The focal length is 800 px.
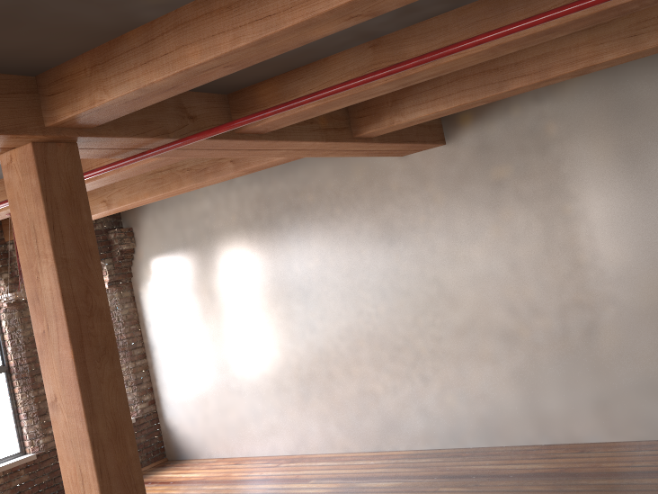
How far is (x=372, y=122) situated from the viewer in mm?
6413

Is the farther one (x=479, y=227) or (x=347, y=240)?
(x=347, y=240)

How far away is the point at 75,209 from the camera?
4341 mm

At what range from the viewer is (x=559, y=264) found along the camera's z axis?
7.43 metres

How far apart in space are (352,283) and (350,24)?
5.59 m

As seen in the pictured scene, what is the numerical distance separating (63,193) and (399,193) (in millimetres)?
4572

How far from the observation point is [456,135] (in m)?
7.90

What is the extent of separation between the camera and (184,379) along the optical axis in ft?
34.0

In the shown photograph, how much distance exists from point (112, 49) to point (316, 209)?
5.25m

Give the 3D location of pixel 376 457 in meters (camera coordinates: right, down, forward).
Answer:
(0.51, 2.26, 8.56)

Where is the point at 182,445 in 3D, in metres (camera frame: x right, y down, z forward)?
(-1.91, 2.60, 10.52)

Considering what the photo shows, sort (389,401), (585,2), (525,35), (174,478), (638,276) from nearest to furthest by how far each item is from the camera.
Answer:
(585,2) < (525,35) < (638,276) < (389,401) < (174,478)

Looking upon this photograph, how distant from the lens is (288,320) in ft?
30.6

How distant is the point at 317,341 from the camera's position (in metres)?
9.12

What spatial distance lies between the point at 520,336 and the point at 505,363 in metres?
0.32

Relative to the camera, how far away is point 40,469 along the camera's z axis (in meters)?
9.22

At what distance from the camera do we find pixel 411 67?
3.87 metres

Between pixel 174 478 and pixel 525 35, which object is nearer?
pixel 525 35

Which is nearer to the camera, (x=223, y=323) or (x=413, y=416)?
(x=413, y=416)

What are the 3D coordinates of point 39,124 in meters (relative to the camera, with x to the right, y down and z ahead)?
(-1.47, -0.62, 4.10)

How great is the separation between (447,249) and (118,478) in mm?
4624

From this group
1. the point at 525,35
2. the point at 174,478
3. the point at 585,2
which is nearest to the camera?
the point at 585,2

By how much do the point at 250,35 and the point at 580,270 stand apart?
4935mm
